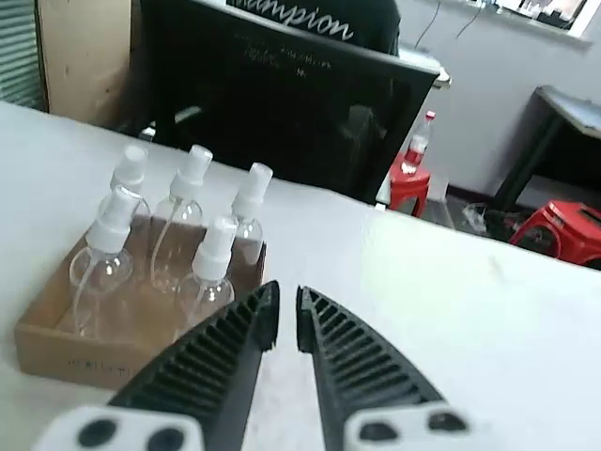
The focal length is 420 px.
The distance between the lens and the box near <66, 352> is 30.0cm.
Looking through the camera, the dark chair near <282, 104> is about 70.4cm away.
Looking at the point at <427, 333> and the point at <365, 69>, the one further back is the point at <365, 69>.
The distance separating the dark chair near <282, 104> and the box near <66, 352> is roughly 51.4cm.
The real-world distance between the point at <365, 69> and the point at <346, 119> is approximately 10.3cm.
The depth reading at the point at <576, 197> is 219.6cm.
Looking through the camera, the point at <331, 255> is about 54.7cm away.
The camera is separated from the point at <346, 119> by 71.3cm.
